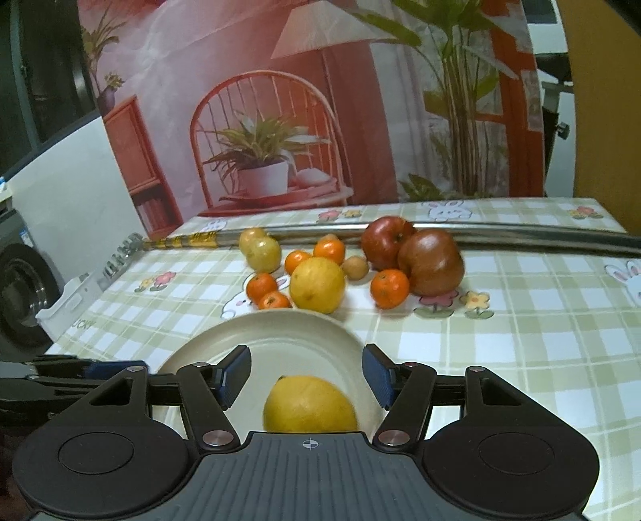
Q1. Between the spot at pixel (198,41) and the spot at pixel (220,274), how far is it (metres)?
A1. 0.637 metres.

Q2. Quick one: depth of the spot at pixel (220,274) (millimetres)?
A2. 434 millimetres.

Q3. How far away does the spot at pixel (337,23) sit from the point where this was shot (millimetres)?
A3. 478 millimetres.

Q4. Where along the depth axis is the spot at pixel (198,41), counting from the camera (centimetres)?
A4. 54.7 centimetres.

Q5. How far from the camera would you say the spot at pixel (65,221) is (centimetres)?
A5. 111.6 centimetres.

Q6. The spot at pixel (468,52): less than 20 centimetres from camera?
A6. No.

